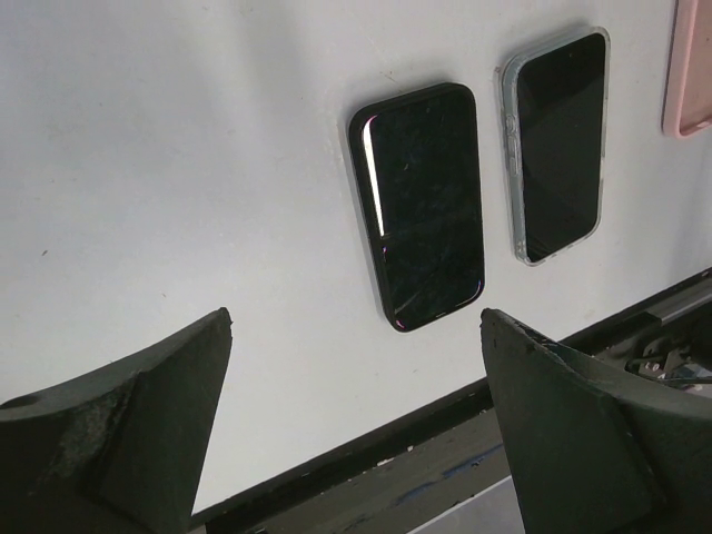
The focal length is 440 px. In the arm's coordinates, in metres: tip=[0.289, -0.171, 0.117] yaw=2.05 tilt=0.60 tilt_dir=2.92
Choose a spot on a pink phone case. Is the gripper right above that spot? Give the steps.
Pink phone case: pixel (688, 102)
Spot straight below the gripper: (277, 226)
Offset right in the picture ≈ 0.321 m
Offset up in the picture ≈ 0.054 m
Picture right, in the arm's axes = (cos(yaw), sin(yaw)) = (cos(2.05), sin(2.05)) = (-0.461, 0.887)
Picture up, in the arm's axes = (-sin(yaw), cos(yaw)) = (-0.887, -0.461)
Move = offset right × picture right + offset up × picture up = 0.321 × (-0.461, 0.887) + 0.054 × (-0.887, -0.461) = (-0.196, 0.260) m
Goal = tip + move = (0.289, -0.171) + (-0.196, 0.260) = (0.093, 0.089) m
Length of the move = √((-0.196)² + 0.260²) = 0.326 m
Lined up (within 0.02 m)? 0.326 ≥ 0.02, so no
